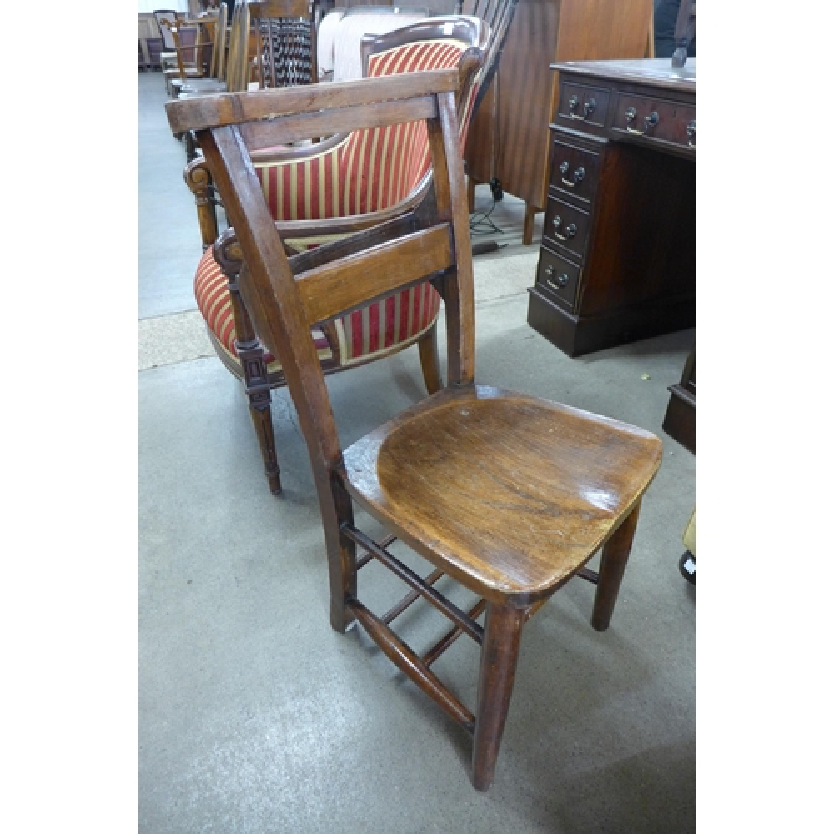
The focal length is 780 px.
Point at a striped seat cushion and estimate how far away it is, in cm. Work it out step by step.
Location: (349, 329)
Edge pixels: (199, 307), (427, 329)
Apparent size = √((427 - 199)² + (329 - 307)²) = 229 px
Real size ≈ 43.7 cm
Depth = focal length · real size / apparent size = 780 · 43.7 / 229 = 148.8 cm
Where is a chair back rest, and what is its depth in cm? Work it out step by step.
Location: (352, 256)
Edge pixels: (322, 85), (329, 502)
Apparent size = √((329 - 322)² + (502 - 85)²) = 417 px
Real size ≈ 54.8 cm
Depth = focal length · real size / apparent size = 780 · 54.8 / 417 = 102.5 cm
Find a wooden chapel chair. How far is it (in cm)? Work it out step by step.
Location: (452, 441)
Edge pixels: (282, 90), (492, 776)
Apparent size = √((492 - 282)² + (776 - 90)²) = 717 px
Real size ≈ 95.4 cm
Depth = focal length · real size / apparent size = 780 · 95.4 / 717 = 103.8 cm
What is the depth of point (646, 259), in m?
1.965
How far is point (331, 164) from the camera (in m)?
1.622
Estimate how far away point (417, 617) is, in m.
1.340
